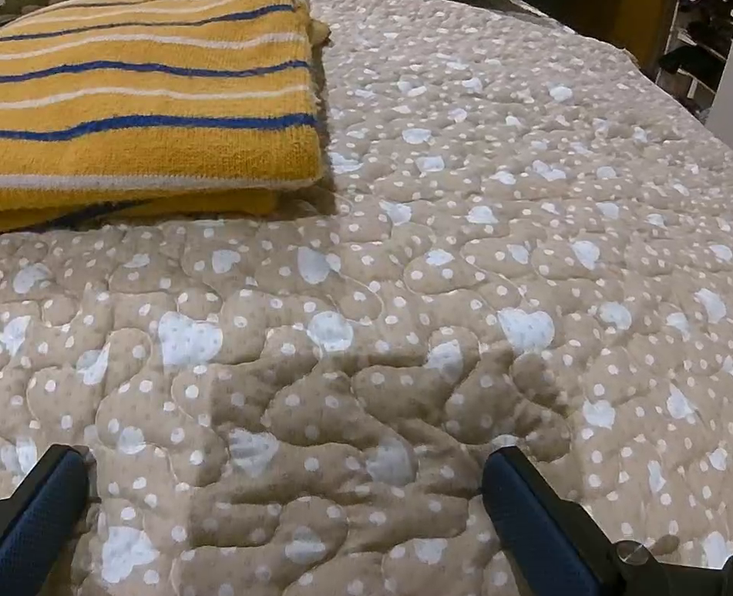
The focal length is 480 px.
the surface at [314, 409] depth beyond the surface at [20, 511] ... 0.05 m.
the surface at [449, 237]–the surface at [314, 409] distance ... 0.08 m.
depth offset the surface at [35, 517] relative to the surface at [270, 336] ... -0.06 m.
